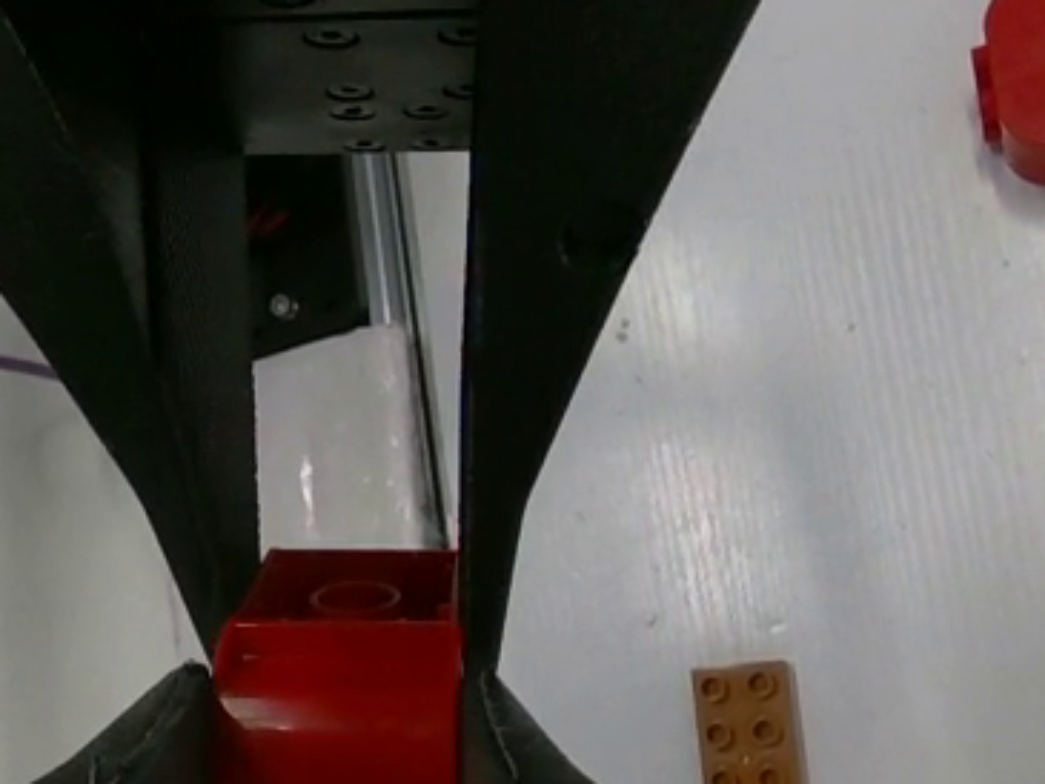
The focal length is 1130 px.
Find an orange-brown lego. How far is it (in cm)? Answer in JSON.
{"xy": [742, 702], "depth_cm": 38.9}
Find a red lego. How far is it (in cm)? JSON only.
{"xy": [336, 670], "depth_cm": 14.5}
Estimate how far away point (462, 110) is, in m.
0.146
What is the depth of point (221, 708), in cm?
14.1
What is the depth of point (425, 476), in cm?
47.4
